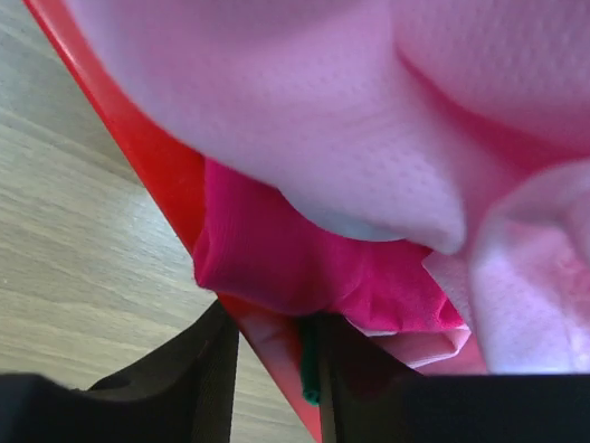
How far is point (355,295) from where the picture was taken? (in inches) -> 4.4 in.
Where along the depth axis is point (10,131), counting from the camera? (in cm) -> 15.4 cm.
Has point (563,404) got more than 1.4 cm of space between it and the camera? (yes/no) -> Yes.
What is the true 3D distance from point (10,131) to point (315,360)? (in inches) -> 5.2 in.
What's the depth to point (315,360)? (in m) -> 0.120 m.
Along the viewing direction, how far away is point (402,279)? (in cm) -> 10.9 cm.
